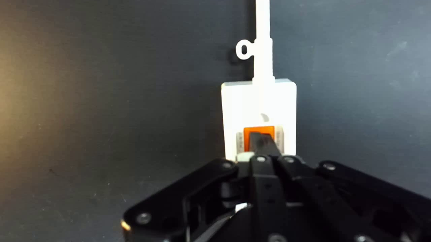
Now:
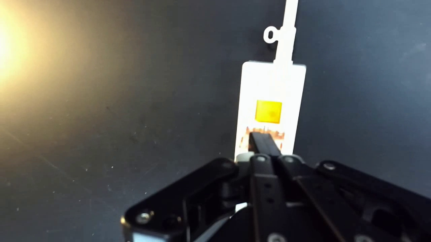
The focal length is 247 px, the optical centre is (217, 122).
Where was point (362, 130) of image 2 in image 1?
[358, 141]
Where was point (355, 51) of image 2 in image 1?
[338, 58]
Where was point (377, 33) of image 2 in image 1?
[359, 35]
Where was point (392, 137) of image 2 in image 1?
[389, 142]
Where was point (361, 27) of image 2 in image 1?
[341, 30]
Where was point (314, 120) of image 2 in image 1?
[306, 139]
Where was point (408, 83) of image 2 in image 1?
[397, 84]
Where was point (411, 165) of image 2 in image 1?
[411, 168]
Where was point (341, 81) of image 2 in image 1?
[329, 92]
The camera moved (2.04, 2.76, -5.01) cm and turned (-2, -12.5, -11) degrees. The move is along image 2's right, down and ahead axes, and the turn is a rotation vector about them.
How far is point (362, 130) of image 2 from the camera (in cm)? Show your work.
Same point in image 1: (358, 141)
Lens distortion: small
With the camera's turn undone = (358, 141) rotated by (2, 12.5, 11) degrees = (433, 171)
Parallax in x = 433 - 362 = 71 px
Pixels from centre = 433 - 217 = 216 px
Depth = (focal length × move right - pixels from centre × move ahead) / parallax = (247 × 2.04 - 216 × (-5.01)) / 71 = (503.88 - (-1082.16)) / 71 = 1586.04 / 71 = 22.3 cm
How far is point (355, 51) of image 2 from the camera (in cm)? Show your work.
Same point in image 1: (338, 58)
Lens distortion: small
With the camera's turn undone = (338, 58) rotated by (2, 12.5, 11) degrees = (429, 72)
Parallax in x = 429 - 355 = 74 px
Pixels from centre = 429 - 217 = 212 px
Depth = (focal length × move right - pixels from centre × move ahead) / parallax = (247 × 2.04 - 212 × (-5.01)) / 74 = (503.88 - (-1062.12)) / 74 = 1566 / 74 = 21.2 cm
